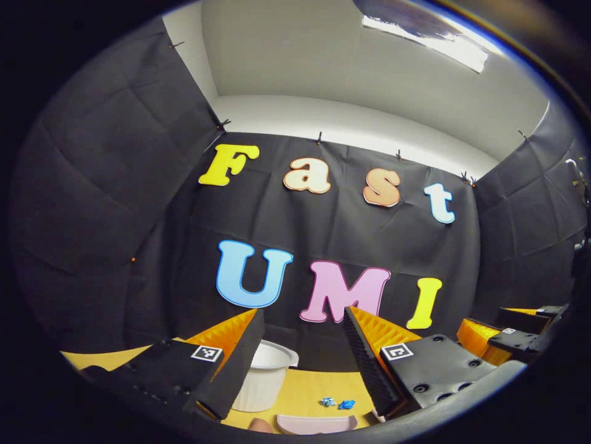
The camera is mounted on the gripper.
Measured from the camera, the surface at column 270, row 182 is 83.0 cm away.
The surface at column 349, row 174 and the surface at column 238, row 293 are 73.6 cm apart.
Between the surface at column 349, row 174 and the surface at column 238, row 293, the one lying at greater depth is the surface at column 349, row 174.
